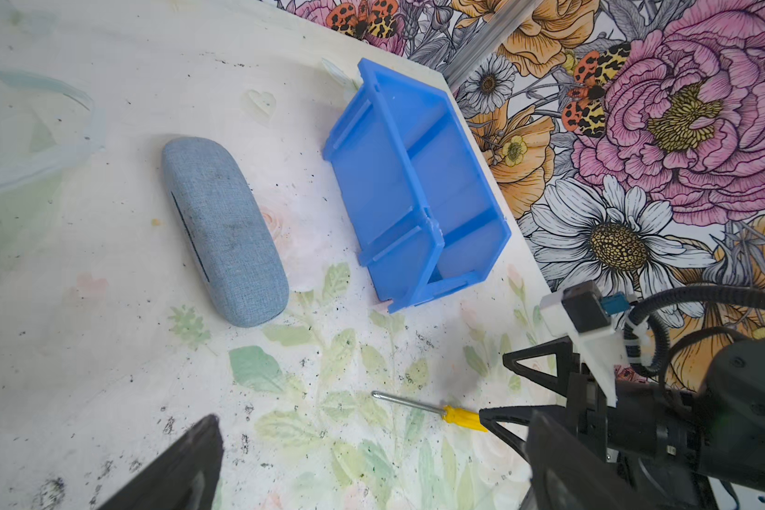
<question>As a diptych made by cutting this image in two, which panel omits the grey-blue oblong case at pixel [210, 194], right or left? Answer in JSON.</question>
<answer>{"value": "right"}</answer>
<question>Compared with panning left, does panning the camera right carry less or more chance of the grey-blue oblong case at pixel [210, 194] blocking the middle of the view? Answer in JSON.</question>
<answer>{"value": "less"}</answer>
